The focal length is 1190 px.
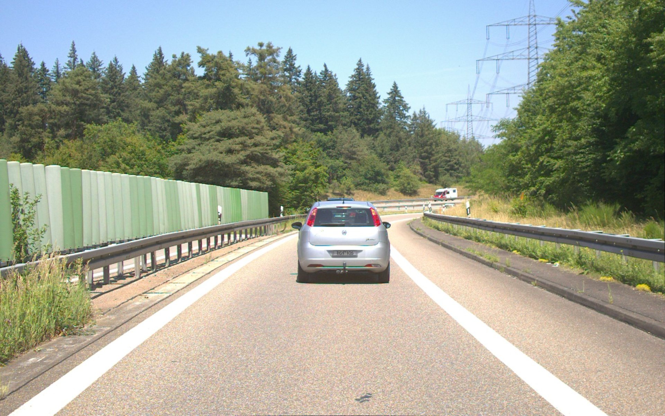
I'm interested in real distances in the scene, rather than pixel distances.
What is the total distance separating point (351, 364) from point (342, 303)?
6.27 meters

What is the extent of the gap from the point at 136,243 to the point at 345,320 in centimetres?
634

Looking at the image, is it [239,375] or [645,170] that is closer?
[239,375]

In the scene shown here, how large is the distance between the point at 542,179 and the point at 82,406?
2503 inches

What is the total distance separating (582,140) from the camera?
5822cm

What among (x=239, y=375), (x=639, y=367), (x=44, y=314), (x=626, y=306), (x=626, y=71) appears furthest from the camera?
(x=626, y=71)

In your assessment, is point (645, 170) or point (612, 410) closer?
point (612, 410)

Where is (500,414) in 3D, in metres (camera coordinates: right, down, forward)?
(1.22, 1.50, 8.50)

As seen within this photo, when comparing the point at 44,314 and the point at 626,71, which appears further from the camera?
the point at 626,71

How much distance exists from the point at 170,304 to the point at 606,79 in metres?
31.4

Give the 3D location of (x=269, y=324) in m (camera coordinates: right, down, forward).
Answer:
(-0.72, 1.43, 14.16)

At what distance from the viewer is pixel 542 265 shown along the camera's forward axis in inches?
973

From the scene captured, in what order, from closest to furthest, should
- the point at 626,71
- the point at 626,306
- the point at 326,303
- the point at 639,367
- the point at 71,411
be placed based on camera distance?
the point at 71,411
the point at 639,367
the point at 626,306
the point at 326,303
the point at 626,71

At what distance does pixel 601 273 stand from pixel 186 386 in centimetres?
1256

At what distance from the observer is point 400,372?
10306 mm

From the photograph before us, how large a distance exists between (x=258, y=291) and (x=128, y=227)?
3.44 metres

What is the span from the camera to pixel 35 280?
1190cm

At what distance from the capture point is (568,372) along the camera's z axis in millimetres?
10463

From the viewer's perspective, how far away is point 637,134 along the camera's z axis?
1790 inches

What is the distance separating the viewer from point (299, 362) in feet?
35.7

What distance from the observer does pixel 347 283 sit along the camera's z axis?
69.2 feet

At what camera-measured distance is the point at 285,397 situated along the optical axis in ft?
29.6

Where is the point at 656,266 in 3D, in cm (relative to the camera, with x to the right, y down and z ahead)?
(553, 105, 2013)
